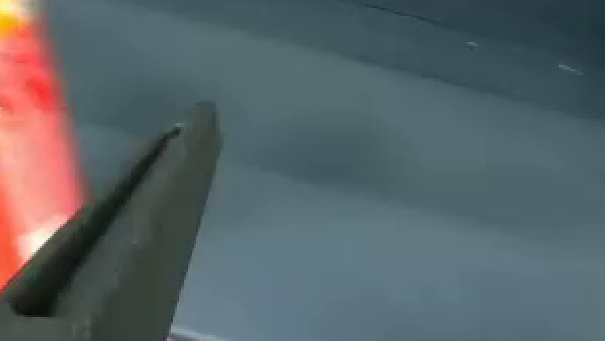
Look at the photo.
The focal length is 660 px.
checking depth order, the point at (x=327, y=162) or the point at (x=247, y=65) nearer the camera?
Answer: the point at (x=327, y=162)
checking depth order, the point at (x=468, y=273) or the point at (x=277, y=97) nearer the camera?
Answer: the point at (x=468, y=273)
checking depth order, the point at (x=452, y=154) or the point at (x=245, y=1) nearer the camera?
Answer: the point at (x=452, y=154)
please estimate depth for the point at (x=442, y=138)
[cm]
Answer: approx. 50.1 centimeters
